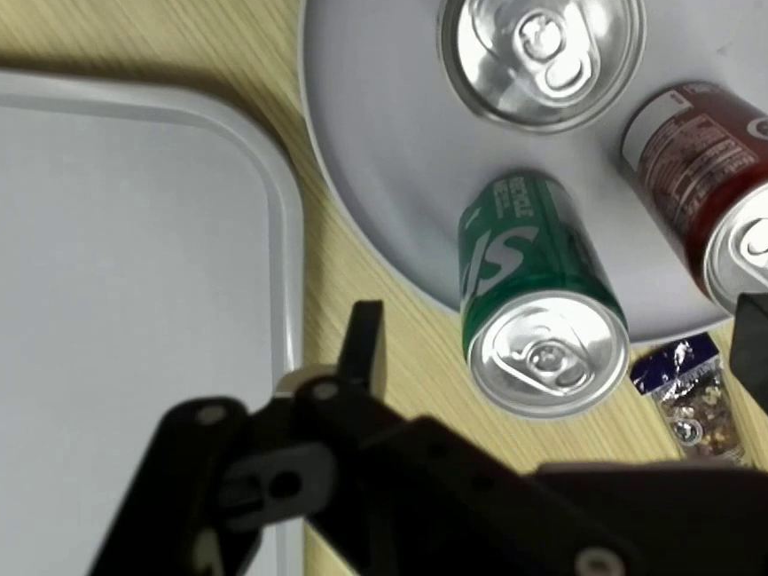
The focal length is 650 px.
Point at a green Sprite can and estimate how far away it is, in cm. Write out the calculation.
Position in the image: (540, 311)
Edge pixels: (463, 330), (600, 267)
Size in the image = √((600 − 463)² + (330 − 267)²) = 151 px
Actual size ≈ 5.2 cm
Distance from the camera = focal length × actual size / size in the image = 650 × 5.2 / 151 = 22.4 cm
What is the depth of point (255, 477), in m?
0.10
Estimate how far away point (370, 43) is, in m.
0.27
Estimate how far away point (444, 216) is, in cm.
30.6
